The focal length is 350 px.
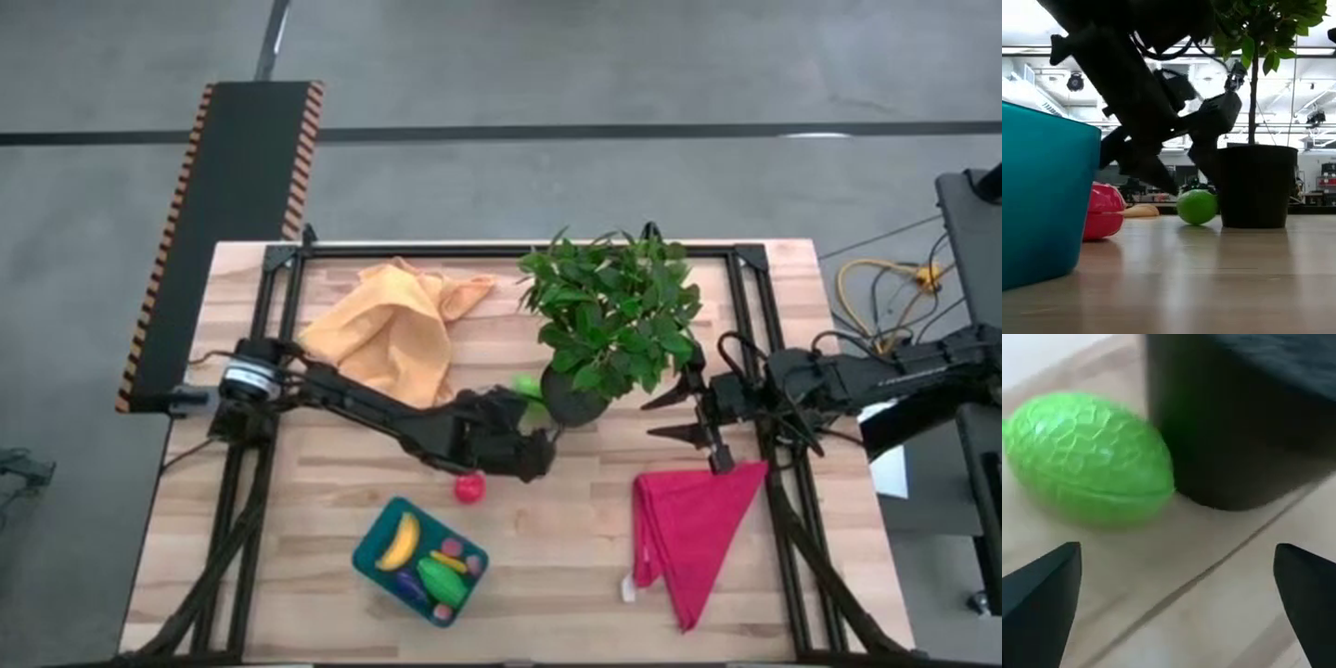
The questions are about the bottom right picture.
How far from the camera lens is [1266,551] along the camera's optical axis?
182mm

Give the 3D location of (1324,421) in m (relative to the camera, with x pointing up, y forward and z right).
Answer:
(0.021, 0.095, 0.041)

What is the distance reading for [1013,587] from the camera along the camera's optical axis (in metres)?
0.073

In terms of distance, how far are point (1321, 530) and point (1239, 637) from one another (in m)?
0.078

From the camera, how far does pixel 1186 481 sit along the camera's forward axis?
0.548 ft

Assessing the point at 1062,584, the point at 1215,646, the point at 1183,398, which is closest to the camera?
the point at 1062,584

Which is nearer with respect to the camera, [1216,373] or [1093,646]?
[1216,373]

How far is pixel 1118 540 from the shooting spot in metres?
0.165

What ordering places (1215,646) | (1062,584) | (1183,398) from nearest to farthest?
1. (1062,584)
2. (1183,398)
3. (1215,646)

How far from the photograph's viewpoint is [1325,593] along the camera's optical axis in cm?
8.3

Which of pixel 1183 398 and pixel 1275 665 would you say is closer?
pixel 1183 398

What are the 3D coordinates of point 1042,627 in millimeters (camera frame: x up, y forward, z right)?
(-28, 76, -28)

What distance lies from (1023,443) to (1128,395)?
0.084m

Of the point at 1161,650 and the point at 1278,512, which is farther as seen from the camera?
the point at 1278,512

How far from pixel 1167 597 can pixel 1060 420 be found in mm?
90

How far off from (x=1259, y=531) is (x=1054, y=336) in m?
0.169

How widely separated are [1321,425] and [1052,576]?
0.259 feet

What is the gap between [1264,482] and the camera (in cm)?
14.2

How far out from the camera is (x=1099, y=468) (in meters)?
0.138

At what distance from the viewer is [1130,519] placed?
0.149 metres

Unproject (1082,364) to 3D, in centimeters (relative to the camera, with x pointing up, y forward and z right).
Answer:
(8.2, 20.7, -5.2)

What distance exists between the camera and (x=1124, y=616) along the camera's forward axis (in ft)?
0.493

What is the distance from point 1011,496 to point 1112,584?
0.205ft
